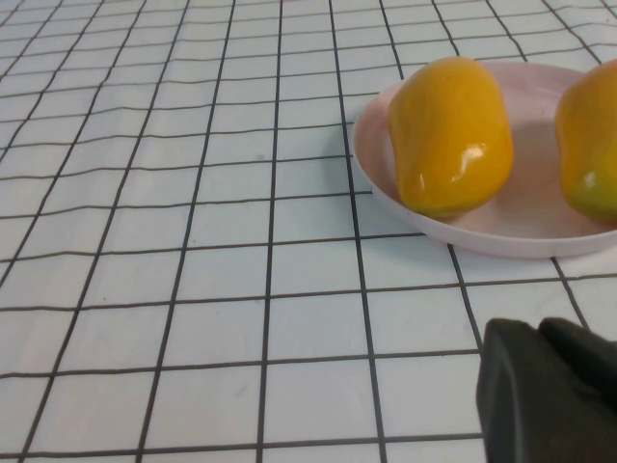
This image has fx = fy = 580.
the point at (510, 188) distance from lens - 335 millimetres
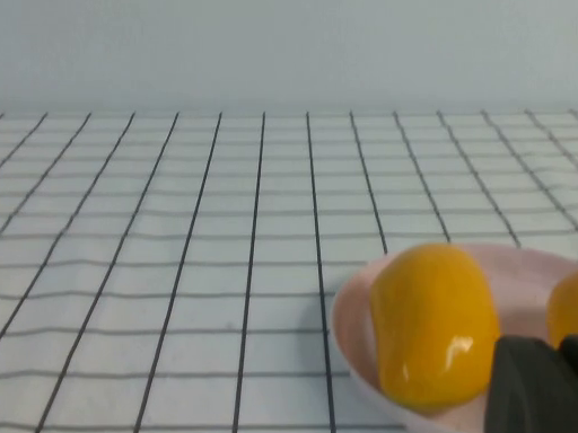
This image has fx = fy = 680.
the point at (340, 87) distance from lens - 745 millimetres
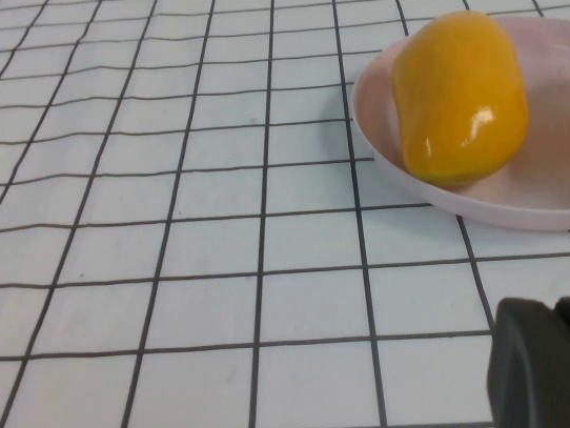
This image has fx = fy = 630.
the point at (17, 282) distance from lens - 311 millimetres
